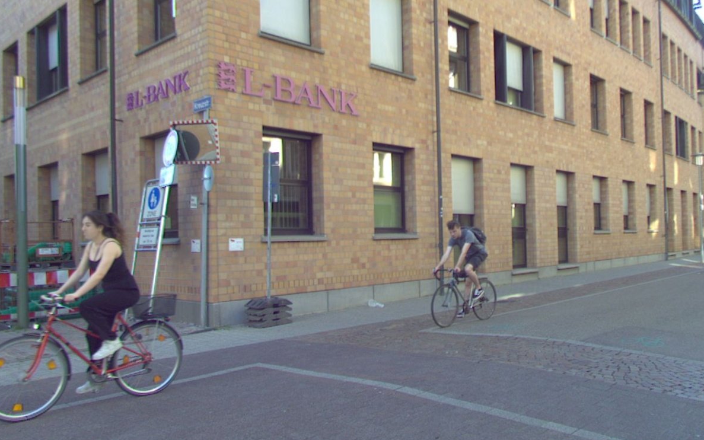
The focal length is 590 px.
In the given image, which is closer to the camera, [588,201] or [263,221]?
[263,221]

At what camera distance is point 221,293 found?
1031 centimetres

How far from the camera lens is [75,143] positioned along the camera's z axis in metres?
14.4

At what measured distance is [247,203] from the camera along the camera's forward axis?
35.2ft

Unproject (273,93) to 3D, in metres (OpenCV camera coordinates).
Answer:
(-1.47, -2.32, 11.28)

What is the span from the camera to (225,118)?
34.4 ft

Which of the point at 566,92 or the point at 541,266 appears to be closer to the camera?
the point at 541,266

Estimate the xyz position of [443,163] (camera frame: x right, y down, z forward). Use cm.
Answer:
(238, -141, 1506)

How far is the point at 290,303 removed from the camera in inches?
416

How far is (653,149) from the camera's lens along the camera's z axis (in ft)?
87.6

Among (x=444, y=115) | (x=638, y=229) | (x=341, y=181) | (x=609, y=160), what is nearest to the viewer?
(x=341, y=181)

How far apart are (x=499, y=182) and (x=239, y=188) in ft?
29.1

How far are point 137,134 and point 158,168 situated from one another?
79 cm

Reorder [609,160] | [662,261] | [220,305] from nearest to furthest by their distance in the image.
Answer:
[220,305] → [609,160] → [662,261]

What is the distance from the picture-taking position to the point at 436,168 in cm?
1480

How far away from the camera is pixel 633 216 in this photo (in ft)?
81.7

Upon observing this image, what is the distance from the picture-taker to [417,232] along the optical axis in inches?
559

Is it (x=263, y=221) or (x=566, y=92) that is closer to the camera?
(x=263, y=221)

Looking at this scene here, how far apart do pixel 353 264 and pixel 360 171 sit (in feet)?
6.51

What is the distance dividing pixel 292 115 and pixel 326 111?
906 millimetres

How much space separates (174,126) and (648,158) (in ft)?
75.0

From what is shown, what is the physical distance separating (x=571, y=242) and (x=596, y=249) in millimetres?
1626

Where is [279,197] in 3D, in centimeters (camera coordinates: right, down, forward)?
(-126, -38, 1045)
